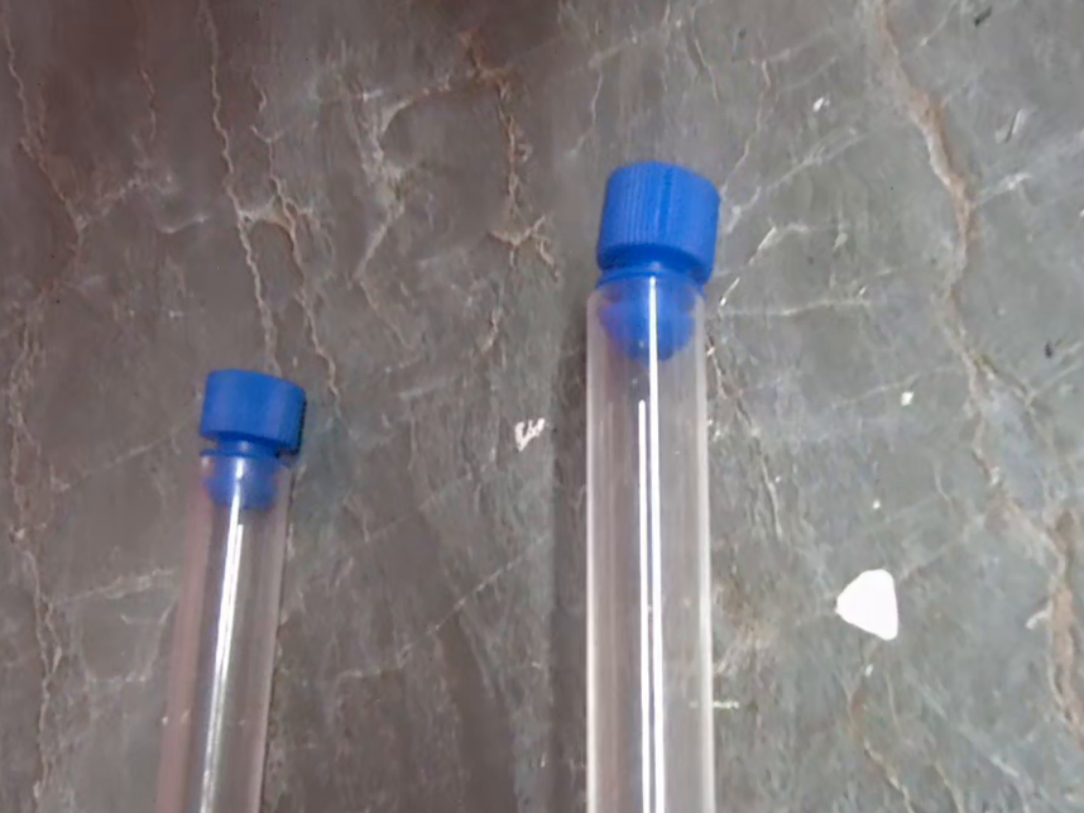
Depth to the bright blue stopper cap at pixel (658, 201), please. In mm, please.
It's roughly 106 mm from the lens.
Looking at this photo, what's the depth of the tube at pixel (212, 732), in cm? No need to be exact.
I'd estimate 15 cm.
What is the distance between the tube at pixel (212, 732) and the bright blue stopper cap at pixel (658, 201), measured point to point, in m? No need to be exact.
0.11 m
